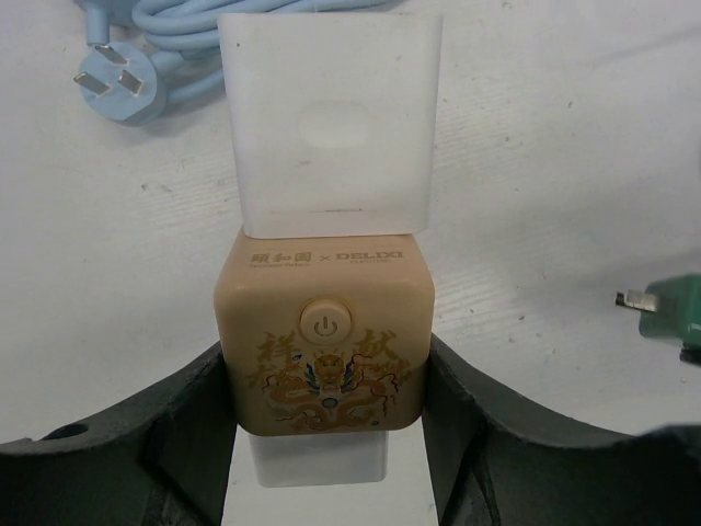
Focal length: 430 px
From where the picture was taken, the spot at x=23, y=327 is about 247 mm away.
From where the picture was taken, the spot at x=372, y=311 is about 105 mm away.
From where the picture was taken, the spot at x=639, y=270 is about 272 mm away.
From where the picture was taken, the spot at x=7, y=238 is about 241 mm away.
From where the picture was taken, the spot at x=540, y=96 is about 256 mm away.
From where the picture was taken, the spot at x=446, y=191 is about 257 mm away.
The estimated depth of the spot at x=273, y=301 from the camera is 103 mm.
